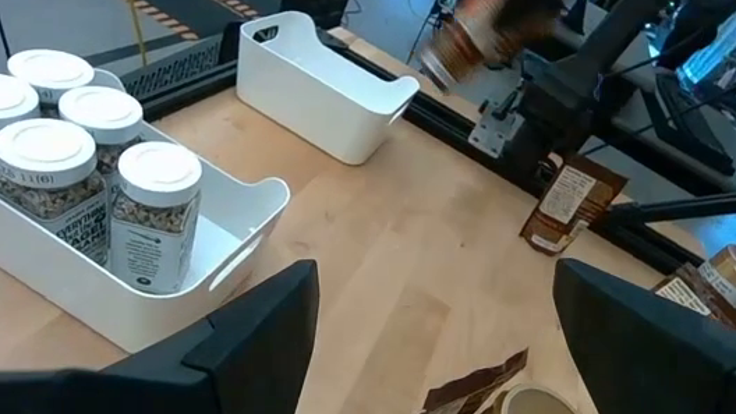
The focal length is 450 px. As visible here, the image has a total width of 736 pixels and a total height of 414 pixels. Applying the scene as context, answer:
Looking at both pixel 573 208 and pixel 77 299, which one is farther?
pixel 573 208

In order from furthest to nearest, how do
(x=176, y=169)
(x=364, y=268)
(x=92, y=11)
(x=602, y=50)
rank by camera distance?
(x=92, y=11) > (x=602, y=50) > (x=364, y=268) > (x=176, y=169)

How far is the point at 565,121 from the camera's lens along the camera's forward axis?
563 mm

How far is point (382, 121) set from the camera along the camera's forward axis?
49.2 centimetres

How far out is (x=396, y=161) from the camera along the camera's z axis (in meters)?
0.573

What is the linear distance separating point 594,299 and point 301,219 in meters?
0.369

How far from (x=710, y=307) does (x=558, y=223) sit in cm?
16.9

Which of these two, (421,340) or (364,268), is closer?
(421,340)

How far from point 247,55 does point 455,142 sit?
0.307 meters

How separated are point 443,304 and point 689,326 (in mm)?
367

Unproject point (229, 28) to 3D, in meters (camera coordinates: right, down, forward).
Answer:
(-0.183, -0.237, 0.607)

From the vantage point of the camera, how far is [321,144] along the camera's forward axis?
524 millimetres

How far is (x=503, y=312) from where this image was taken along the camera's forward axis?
447 millimetres

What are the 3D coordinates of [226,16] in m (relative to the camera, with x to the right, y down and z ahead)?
(-0.790, -1.072, 2.564)

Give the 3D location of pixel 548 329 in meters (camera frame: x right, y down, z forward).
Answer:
(0.185, 0.126, 0.452)

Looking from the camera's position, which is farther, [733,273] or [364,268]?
[733,273]

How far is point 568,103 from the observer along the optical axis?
54.7 centimetres

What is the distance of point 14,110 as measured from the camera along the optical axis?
10.10 inches

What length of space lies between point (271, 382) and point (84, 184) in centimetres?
23.7

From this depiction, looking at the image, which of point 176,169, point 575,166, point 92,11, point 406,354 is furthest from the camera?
point 92,11

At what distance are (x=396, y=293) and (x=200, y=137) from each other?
254 mm

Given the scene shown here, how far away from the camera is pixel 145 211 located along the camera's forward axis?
26.4 centimetres

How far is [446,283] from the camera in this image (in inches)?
17.63
